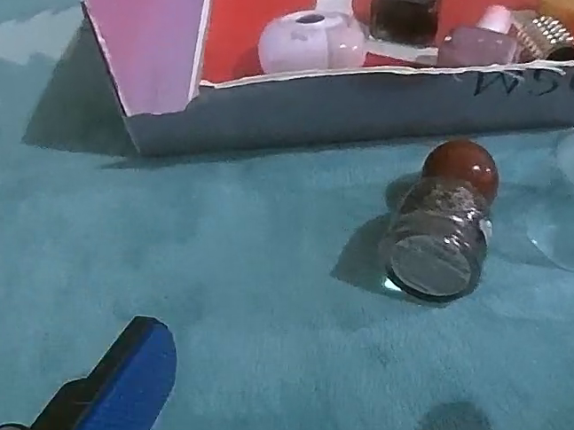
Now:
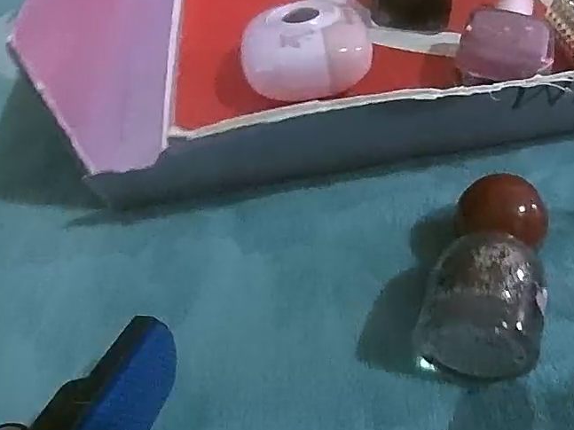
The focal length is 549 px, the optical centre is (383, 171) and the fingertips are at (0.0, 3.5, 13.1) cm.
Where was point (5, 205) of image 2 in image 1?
[46, 150]
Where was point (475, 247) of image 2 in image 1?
[433, 184]
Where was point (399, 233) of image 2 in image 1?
[376, 190]
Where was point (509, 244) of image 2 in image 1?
[463, 187]
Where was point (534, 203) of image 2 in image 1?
[488, 167]
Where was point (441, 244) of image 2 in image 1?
[406, 190]
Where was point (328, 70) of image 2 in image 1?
[328, 59]
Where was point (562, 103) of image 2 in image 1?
[517, 93]
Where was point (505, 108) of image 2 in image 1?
[468, 93]
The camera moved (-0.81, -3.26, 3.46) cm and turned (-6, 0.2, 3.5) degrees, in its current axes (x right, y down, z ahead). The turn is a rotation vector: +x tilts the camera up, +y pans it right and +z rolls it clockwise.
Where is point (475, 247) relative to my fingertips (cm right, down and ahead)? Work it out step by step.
In image 1: (433, 184)
Lens distortion: small
Without the rotation = (433, 184) rotated by (6, -0.2, -3.5) degrees = (430, 123)
Shift in y = 123 - 247 = -124 px
Pixels from centre = 123 - 171 = -48 px
Depth = (focal length · move down - pixels from centre · move ahead) / shift = (549 · (-3.26) - (-48) · 3.46) / (-124) = (-1789.74 - (-166.08)) / (-124) = -1623.66 / (-124) = 13.1 cm
Right of the camera = (x - centre x) · depth / focal length = (475 - 383) · 13.1 / 549 = 2.2 cm
Down from the camera = (y - centre y) · depth / focal length = (247 - 171) · 13.1 / 549 = 1.8 cm
From the fingertips = (right, down, depth) - fingertips = (2.2, 1.8, 13.1) - (0.0, 3.5, 13.1) = (2.2, -1.7, 0.0) cm
Between the fingers? maybe
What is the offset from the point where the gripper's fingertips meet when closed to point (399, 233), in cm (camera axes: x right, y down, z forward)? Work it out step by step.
In image 1: (376, 190)
Lens distortion: small
Without the rotation = (376, 190) rotated by (6, -0.2, -3.5) degrees = (373, 133)
Shift in y = 133 - 233 = -100 px
Pixels from centre = 133 - 171 = -38 px
Depth = (focal length · move down - pixels from centre · move ahead) / shift = (549 · (-3.26) - (-38) · 3.46) / (-100) = (-1789.74 - (-131.48)) / (-100) = -1658.26 / (-100) = 16.6 cm
Right of the camera = (x - centre x) · depth / focal length = (399 - 383) · 16.6 / 549 = 0.5 cm
Down from the camera = (y - centre y) · depth / focal length = (233 - 171) · 16.6 / 549 = 1.9 cm
From the fingertips = (right, down, depth) - fingertips = (0.5, 1.9, 16.6) - (0.0, 3.5, 13.1) = (0.5, -1.6, 3.5) cm
Between the fingers? no
